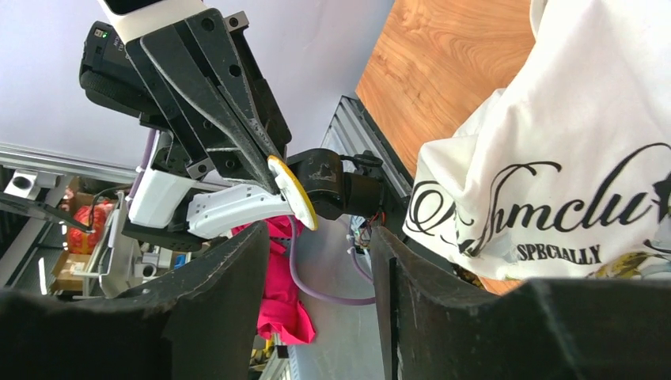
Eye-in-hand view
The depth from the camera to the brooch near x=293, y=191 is 18.6 centimeters.
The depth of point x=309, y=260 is 75.2 centimeters.
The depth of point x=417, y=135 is 47.6 centimeters.
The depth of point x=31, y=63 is 56.9 centimeters.
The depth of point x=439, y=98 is 44.4 centimeters.
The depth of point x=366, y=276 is 50.7 centimeters.
